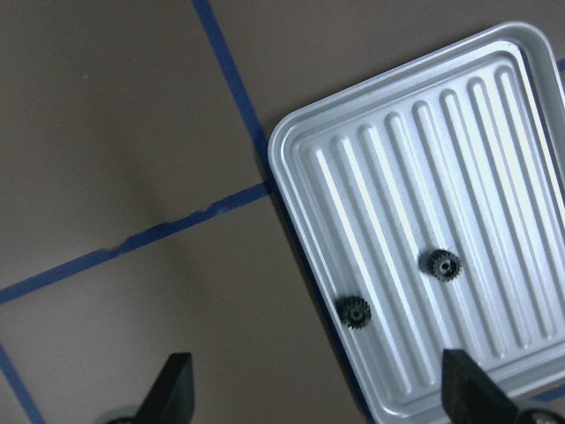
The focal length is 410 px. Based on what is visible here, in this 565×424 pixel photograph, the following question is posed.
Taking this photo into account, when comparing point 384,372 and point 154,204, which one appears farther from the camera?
point 384,372

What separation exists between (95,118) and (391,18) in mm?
210

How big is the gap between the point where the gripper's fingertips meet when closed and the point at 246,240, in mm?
149

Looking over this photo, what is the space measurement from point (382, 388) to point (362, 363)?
0.094 ft

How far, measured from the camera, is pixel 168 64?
0.274 meters

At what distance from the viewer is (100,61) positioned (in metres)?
0.273

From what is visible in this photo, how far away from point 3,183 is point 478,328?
0.364m

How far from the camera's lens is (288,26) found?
0.273m

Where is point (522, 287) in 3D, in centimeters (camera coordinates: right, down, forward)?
(18.1, 5.7, 31.1)

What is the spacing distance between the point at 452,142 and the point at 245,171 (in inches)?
5.79

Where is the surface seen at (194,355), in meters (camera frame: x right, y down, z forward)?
(-0.069, 0.110, 0.314)

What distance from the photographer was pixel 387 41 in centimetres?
27.6

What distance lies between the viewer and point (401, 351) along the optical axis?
12.47 inches

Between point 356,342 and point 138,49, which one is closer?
point 138,49

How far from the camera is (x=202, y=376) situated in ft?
1.040

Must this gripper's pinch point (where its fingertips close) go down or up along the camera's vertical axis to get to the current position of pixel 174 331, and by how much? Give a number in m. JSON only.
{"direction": "down", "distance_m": 0.033}

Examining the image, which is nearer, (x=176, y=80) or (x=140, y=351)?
(x=176, y=80)

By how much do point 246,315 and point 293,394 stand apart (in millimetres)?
75

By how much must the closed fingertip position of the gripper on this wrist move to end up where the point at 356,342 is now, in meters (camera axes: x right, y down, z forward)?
(0.043, 0.041, 0.152)

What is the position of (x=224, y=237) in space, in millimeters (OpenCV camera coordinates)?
(-43, 18, 298)

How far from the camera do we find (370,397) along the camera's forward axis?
12.22 inches

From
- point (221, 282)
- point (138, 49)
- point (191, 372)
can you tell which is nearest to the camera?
point (191, 372)

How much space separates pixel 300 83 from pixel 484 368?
10.25 inches

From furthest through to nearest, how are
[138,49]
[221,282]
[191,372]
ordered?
[221,282] > [138,49] > [191,372]

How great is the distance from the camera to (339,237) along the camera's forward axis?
0.981 ft

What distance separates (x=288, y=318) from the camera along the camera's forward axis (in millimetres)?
311

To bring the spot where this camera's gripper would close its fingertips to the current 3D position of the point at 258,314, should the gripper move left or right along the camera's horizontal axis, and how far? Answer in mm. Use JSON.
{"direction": "left", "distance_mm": 31}
